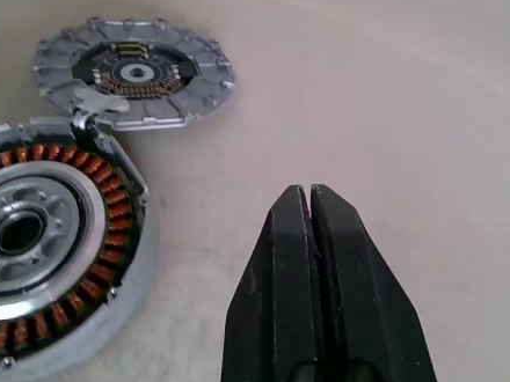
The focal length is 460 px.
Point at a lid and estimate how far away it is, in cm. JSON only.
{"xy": [135, 75], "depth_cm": 21.3}
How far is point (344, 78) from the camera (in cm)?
23.4
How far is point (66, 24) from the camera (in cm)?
25.4
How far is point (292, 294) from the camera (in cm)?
6.8
